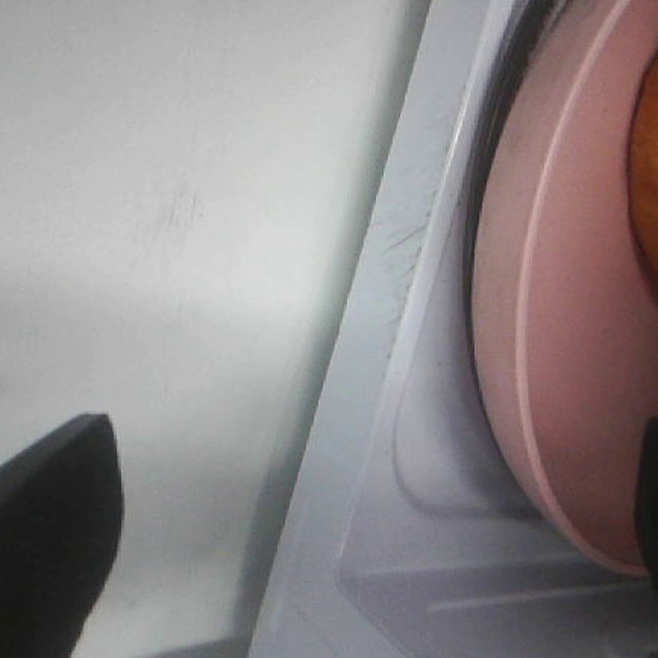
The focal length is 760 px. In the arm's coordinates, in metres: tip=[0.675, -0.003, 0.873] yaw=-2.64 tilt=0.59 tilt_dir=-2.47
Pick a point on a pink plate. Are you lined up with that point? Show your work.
Pink plate: at (587, 350)
Spot straight below the gripper: (140, 289)
Offset right in the image ≈ 0.123 m
Offset up in the image ≈ -0.025 m
Image right, in the arm's axes = (cos(yaw), sin(yaw)) = (cos(-2.64), sin(-2.64)) = (-0.877, -0.481)
Image up, in the arm's axes = (-sin(yaw), cos(yaw)) = (0.481, -0.877)
Move = offset right · image right + offset up · image up = 0.123 · (-0.877, -0.481) + (-0.025) · (0.481, -0.877) = (-0.120, -0.037) m
Goal = tip + move = (0.675, -0.003) + (-0.120, -0.037) = (0.555, -0.040) m
Distance to move = √((-0.120)² + (-0.037)²) = 0.126 m
Lined up (within 0.02 m)? 0.126 ≥ 0.02, so no
